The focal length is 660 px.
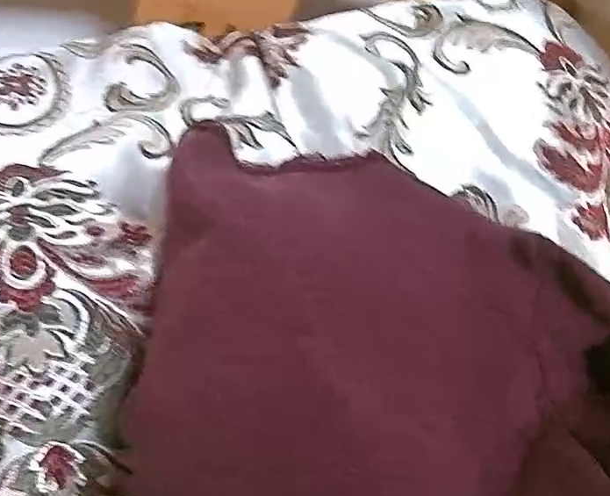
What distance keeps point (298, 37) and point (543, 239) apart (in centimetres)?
22.3

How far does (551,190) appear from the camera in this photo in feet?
1.18

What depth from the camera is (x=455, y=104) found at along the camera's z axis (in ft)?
1.30

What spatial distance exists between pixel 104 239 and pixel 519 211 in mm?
217

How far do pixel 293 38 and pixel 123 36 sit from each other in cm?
11.0

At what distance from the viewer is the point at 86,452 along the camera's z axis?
200 millimetres

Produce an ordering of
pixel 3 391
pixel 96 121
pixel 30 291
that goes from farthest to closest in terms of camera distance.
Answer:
1. pixel 96 121
2. pixel 30 291
3. pixel 3 391

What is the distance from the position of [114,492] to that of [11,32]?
346mm

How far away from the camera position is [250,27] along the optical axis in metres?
0.48

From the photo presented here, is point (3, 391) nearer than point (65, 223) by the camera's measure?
Yes

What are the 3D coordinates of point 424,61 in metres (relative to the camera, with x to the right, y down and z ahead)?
(0.080, -0.125, 0.419)

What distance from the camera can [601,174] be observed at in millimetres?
387

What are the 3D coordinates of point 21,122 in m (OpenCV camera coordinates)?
(-0.145, -0.071, 0.321)

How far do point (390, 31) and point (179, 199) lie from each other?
0.817ft

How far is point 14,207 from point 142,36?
7.82 inches

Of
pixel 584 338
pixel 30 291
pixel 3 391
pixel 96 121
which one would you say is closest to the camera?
pixel 3 391

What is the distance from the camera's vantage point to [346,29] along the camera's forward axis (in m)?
0.44

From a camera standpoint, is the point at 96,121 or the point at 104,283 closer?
the point at 104,283

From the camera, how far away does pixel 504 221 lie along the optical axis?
342 mm

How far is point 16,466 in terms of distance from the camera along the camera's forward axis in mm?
187

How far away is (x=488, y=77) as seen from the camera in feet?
1.35

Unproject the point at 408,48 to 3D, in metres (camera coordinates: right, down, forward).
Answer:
(0.071, -0.135, 0.425)
